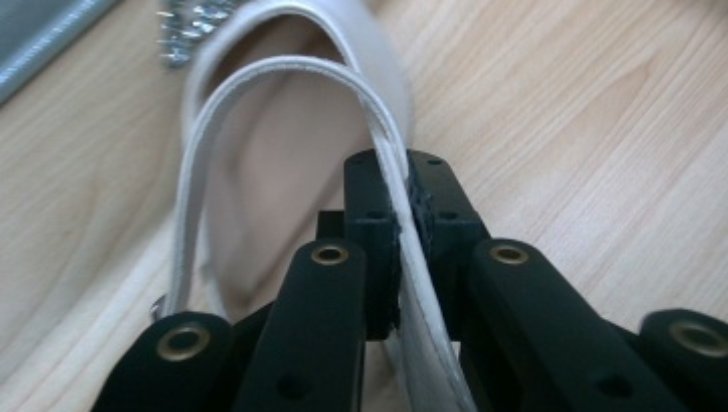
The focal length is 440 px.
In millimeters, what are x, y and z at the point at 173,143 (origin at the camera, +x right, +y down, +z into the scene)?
(-77, -25, 176)

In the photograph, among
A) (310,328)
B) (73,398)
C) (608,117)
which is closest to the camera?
(310,328)

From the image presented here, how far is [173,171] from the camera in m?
0.174

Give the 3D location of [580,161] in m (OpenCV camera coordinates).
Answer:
(0.088, -0.018, 0.176)

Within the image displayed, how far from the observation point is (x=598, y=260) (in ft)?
0.557

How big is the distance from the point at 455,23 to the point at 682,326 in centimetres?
15.7

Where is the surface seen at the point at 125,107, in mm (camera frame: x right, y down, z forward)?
(-98, -41, 179)

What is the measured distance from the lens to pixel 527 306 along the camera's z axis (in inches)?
2.56

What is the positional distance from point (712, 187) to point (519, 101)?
8.4 cm

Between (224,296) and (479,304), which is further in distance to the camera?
(224,296)

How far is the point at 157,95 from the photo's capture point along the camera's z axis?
7.07 inches

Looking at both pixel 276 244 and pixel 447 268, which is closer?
pixel 447 268

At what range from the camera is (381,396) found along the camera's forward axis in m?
0.160

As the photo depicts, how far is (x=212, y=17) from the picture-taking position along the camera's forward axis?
0.577ft

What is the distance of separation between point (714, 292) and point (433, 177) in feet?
0.461

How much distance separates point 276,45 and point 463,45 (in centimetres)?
7.9

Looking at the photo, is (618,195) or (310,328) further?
(618,195)

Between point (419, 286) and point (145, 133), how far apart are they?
144mm

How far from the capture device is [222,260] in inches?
6.68

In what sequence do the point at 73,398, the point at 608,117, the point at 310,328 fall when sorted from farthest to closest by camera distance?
the point at 608,117 → the point at 73,398 → the point at 310,328

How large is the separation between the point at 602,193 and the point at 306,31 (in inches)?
5.35

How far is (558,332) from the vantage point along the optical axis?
6.0cm

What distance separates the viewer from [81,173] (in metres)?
0.174
